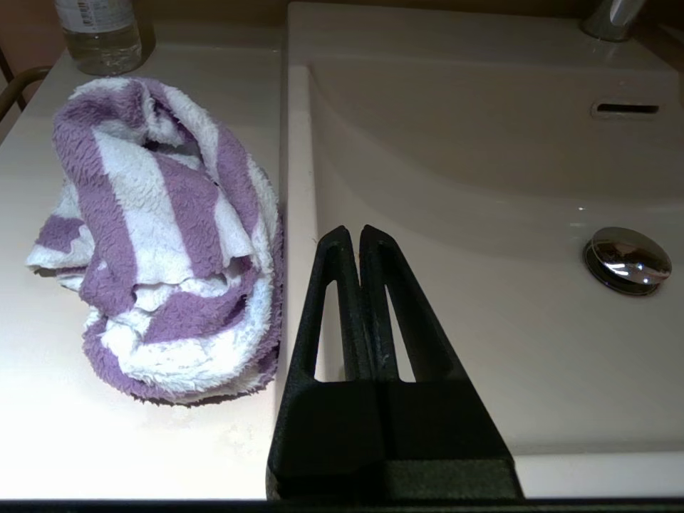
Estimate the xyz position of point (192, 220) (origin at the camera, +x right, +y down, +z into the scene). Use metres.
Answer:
(-0.072, -0.017, 0.221)

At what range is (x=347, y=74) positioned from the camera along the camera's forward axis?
0.349 m

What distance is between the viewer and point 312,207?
24.2cm

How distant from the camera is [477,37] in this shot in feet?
1.287

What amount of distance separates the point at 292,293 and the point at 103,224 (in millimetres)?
105

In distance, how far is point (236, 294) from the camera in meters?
0.213

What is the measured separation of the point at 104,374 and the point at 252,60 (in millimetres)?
368

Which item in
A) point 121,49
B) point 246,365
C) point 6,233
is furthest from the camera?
point 121,49

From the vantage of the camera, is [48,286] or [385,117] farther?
[385,117]

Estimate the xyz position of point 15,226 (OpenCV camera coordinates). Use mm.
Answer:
(-213, -20, 288)

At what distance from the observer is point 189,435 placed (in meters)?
0.213

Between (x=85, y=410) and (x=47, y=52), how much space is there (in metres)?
0.501

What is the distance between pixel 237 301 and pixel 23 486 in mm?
121

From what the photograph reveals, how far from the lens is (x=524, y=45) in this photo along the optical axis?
1.293ft

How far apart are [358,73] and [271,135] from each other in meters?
0.088

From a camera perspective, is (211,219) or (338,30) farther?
(338,30)

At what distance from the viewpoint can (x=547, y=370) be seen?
0.297m

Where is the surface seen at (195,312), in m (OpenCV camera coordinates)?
(-0.066, 0.025, 0.206)

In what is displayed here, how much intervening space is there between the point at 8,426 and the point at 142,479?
7.1 centimetres

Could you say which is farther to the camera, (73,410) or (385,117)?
(385,117)

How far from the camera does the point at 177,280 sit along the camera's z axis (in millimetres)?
215

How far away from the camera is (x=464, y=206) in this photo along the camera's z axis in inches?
15.95

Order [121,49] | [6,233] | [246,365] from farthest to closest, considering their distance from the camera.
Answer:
[121,49], [6,233], [246,365]
